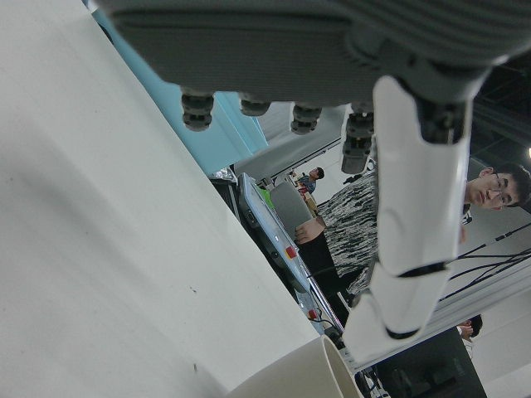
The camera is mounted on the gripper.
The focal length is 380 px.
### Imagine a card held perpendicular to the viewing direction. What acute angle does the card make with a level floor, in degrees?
83

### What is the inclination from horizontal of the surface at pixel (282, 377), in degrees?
84

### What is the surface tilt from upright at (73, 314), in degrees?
90

